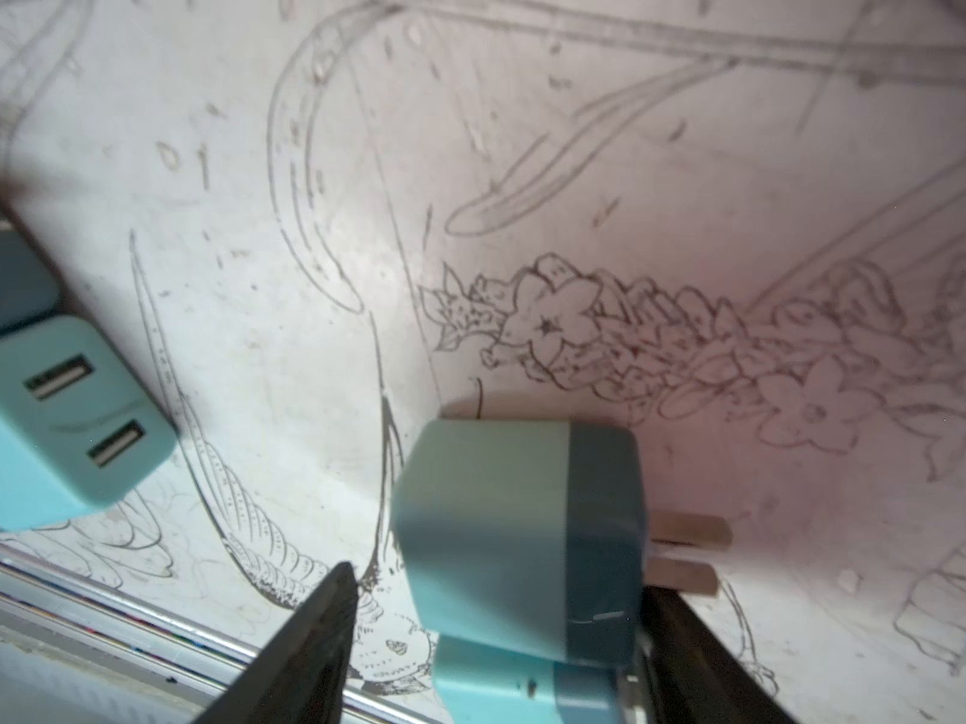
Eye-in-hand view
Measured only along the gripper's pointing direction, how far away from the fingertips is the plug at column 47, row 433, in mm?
approx. 7 mm
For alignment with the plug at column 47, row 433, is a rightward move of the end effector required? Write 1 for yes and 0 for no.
0
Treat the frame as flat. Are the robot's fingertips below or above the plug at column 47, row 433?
below
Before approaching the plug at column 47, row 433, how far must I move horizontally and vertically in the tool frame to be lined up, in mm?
96 mm left / 35 mm up
